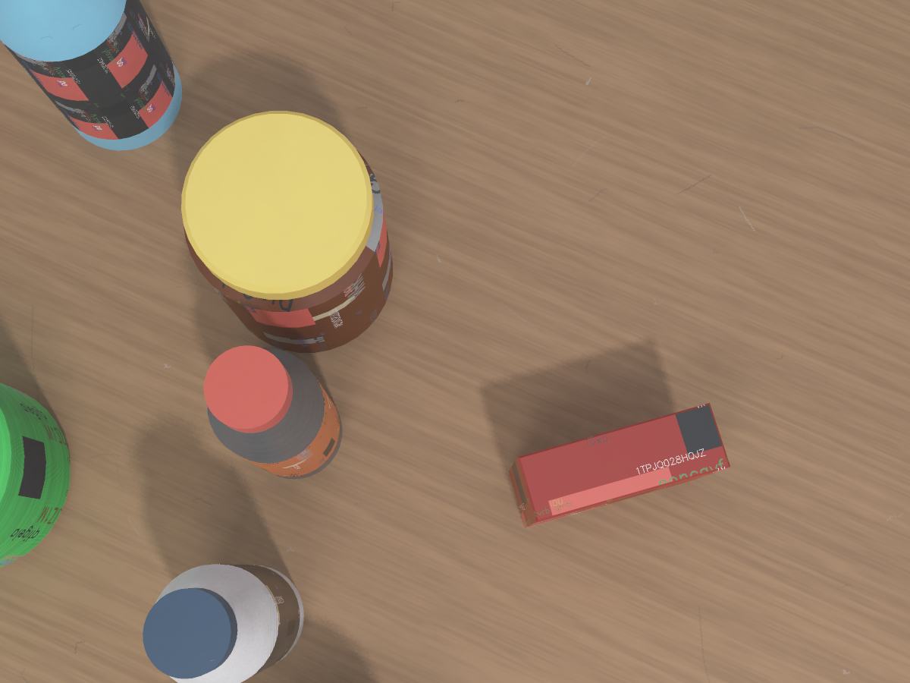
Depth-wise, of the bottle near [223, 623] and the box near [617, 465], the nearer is the bottle.
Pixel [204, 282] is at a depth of 56.1 cm.
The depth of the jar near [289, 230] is 44.7 cm.
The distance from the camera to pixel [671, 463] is 47.5 cm.
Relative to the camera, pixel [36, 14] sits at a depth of 44.6 cm.
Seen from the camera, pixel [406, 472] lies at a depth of 54.5 cm.
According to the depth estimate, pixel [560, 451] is 47.5 cm from the camera.
